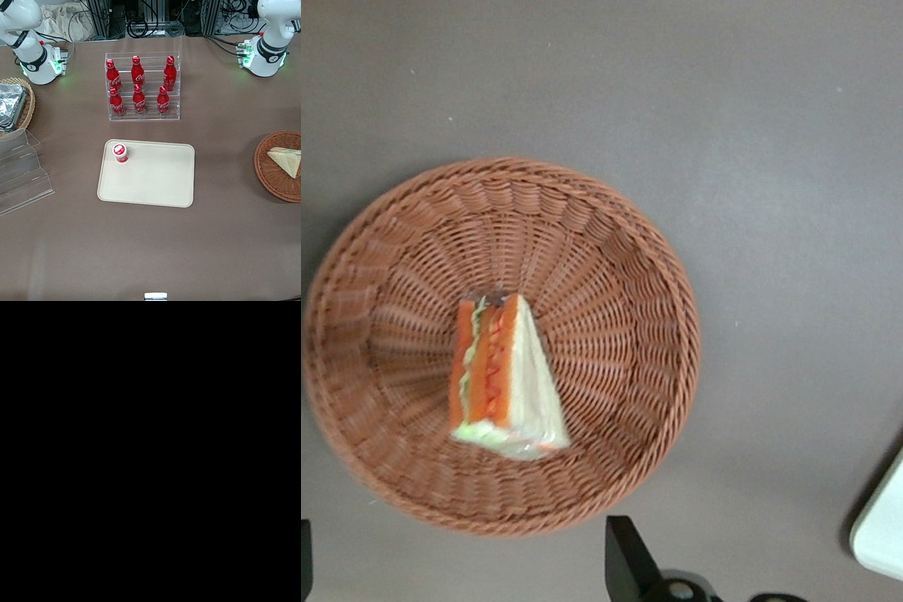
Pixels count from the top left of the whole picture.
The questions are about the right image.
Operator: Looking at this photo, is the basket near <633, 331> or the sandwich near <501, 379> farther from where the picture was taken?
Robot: The basket
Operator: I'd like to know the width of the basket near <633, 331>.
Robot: 11.3 inches
